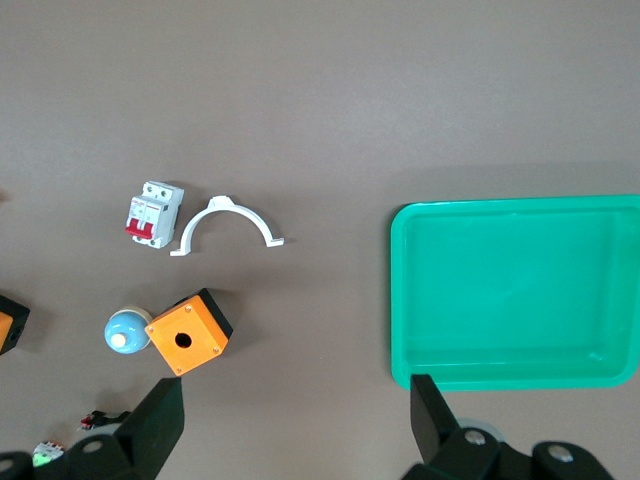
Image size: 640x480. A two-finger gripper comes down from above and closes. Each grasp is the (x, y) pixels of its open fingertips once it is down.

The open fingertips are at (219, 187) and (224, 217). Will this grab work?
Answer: Yes

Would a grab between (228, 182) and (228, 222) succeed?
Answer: Yes

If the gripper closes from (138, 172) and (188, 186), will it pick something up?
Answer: No

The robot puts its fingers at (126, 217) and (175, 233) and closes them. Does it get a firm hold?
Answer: Yes

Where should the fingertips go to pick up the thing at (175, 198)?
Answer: [[123, 208], [181, 221]]

